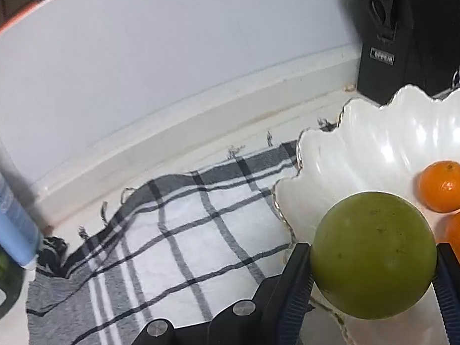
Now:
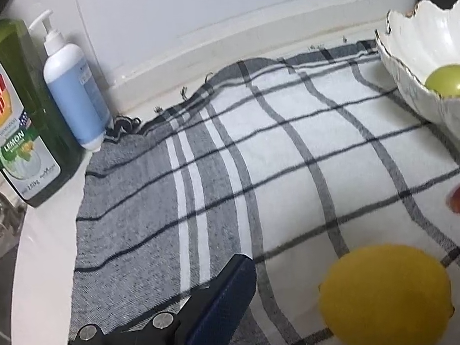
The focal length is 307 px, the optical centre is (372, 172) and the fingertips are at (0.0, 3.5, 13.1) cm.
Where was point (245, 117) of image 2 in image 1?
[157, 266]
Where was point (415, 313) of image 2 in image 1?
out of view
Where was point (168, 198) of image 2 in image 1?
out of view
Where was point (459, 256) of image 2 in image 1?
out of view
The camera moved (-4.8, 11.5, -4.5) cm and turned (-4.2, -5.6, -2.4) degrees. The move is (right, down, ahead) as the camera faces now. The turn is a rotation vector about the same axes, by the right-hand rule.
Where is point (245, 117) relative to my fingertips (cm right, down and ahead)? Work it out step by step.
Same point in image 1: (157, 266)
Lens distortion: too large to triangulate
Depth by eye: about 28.6 cm
Right of the camera: about -12.6 cm
Down from the camera: about -5.4 cm
Offset = (right, down, depth) - fingertips = (-12.6, -5.4, 28.6) - (0.0, 3.5, 13.1) = (-12.6, -8.9, 15.5) cm
Between the fingers? no
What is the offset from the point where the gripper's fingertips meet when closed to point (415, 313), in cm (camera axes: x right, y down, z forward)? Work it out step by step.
Same point in image 1: out of view, so can't triangulate
Depth by eye: about 11.5 cm
Right of the camera: about 1.8 cm
Down from the camera: about 5.8 cm
Offset = (right, down, depth) - fingertips = (1.8, 5.8, 11.5) - (0.0, 3.5, 13.1) = (1.8, 2.3, -1.6) cm
Between the fingers? maybe
